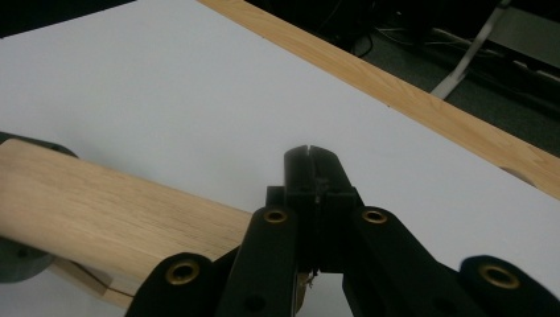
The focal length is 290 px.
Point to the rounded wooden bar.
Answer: (112, 204)
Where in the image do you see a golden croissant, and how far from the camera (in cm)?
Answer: I can't tell, because I don't see any golden croissant.
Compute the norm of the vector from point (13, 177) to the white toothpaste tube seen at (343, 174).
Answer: No white toothpaste tube in view, so I can't say.
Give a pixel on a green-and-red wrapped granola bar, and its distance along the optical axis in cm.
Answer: No green-and-red wrapped granola bar in view, so I can't say.
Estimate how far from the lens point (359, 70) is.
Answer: About 41 cm from the camera.
